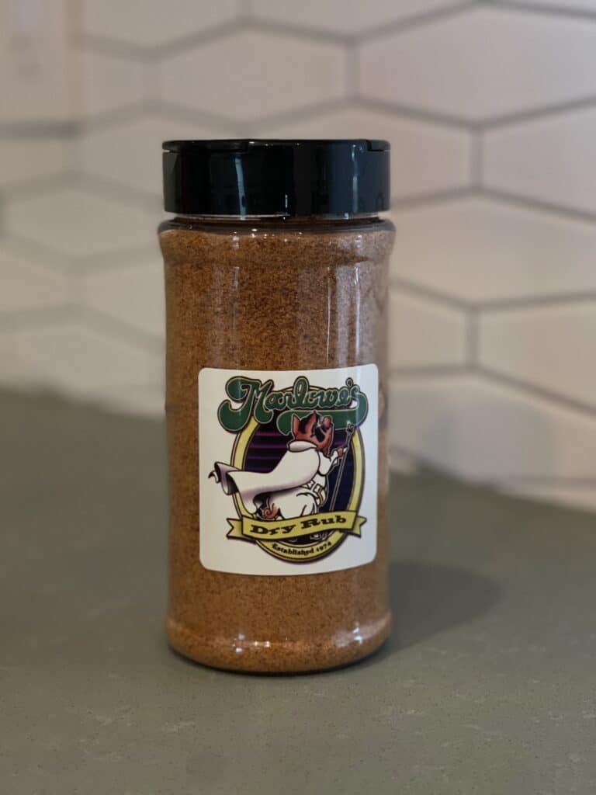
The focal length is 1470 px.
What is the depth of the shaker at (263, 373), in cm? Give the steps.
Endpoints: (273, 139), (273, 674)
Physical size ~ 16.6 cm
Size in the image = 674 - 139 = 535 px
Distance = focal length * physical size / size in the image = 1470 * 16.6 / 535 = 45.6 cm
